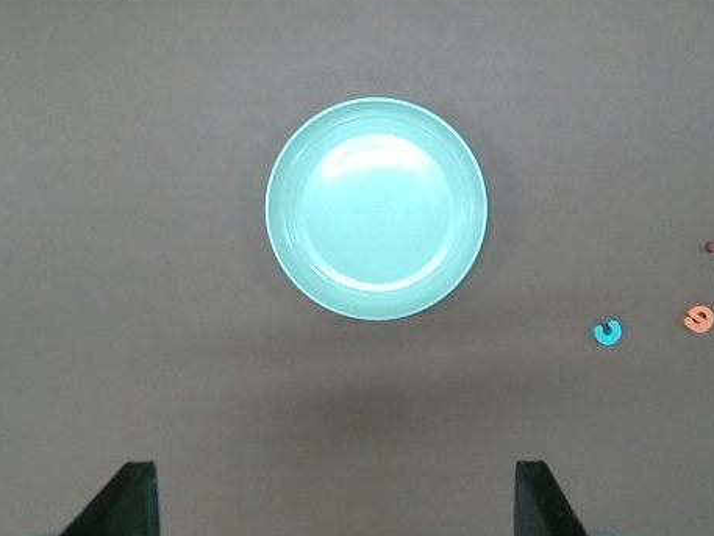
| offset to the empty green plate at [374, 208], gripper frame (mm; use signs: + is right and up and forward) | 7, 62, 397 |
